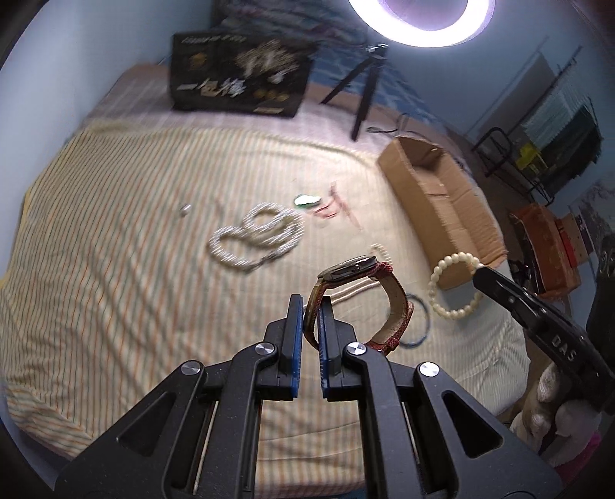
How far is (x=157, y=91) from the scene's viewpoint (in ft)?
1.089

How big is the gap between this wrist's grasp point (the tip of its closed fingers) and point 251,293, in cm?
11.7

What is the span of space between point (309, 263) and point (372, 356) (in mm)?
195

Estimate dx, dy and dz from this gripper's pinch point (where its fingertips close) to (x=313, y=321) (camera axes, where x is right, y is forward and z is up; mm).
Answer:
(3, -23, -3)

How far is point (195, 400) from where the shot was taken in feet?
0.175

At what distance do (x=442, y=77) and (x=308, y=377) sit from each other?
2096mm

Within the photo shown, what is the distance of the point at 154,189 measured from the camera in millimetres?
243

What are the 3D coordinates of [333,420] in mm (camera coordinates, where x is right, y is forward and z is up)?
(27, 192, -184)

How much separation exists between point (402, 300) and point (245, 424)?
0.335 feet

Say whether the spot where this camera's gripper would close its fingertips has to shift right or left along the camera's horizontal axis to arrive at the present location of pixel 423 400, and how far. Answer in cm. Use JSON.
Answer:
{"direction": "right", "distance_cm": 3.5}

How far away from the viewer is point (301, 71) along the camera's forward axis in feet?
1.045

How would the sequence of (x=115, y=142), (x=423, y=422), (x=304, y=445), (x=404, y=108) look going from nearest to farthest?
(x=423, y=422), (x=304, y=445), (x=115, y=142), (x=404, y=108)

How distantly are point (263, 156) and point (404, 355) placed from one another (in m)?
0.326

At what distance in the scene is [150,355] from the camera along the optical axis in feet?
0.555

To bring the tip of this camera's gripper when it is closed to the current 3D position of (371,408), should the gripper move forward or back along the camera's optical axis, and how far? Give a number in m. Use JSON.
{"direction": "back", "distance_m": 0.079}

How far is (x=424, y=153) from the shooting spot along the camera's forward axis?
41.6cm

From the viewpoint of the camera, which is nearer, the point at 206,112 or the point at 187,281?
the point at 187,281

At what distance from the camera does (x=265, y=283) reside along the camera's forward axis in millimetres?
241

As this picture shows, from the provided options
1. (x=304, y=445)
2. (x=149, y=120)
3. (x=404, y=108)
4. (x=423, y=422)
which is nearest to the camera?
(x=423, y=422)

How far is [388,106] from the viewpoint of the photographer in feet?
2.013

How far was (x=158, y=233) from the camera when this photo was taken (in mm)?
223

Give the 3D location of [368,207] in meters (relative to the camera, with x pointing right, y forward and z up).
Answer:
(0.089, 0.337, 0.050)

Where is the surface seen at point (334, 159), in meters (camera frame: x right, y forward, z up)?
(0.043, 0.364, 0.132)

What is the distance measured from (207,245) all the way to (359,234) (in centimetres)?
19.0

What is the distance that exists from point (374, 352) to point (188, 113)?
16.78 inches

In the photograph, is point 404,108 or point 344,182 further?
point 404,108

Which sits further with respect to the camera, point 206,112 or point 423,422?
point 206,112
